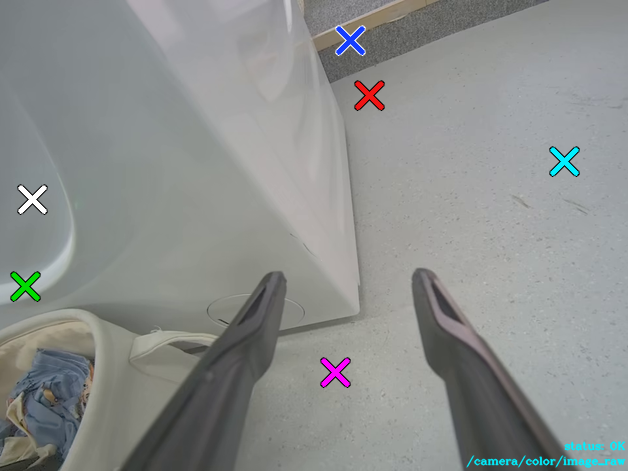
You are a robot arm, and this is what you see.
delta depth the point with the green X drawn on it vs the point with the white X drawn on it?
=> by 9.4 cm
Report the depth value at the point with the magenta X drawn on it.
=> 40.6 cm from the camera.
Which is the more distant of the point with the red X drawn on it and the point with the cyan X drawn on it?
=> The point with the red X drawn on it is the farther one.
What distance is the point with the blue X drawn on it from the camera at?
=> The depth is 74.8 cm.
